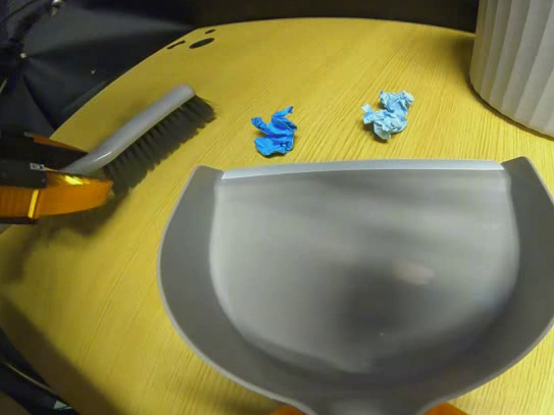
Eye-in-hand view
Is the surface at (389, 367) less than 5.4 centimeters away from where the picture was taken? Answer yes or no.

no

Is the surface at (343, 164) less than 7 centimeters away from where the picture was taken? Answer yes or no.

no

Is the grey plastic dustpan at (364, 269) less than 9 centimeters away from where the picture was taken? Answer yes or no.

no

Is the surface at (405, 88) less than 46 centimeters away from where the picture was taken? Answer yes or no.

yes

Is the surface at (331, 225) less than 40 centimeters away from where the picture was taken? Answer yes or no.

yes

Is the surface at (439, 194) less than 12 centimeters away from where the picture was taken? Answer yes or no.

no

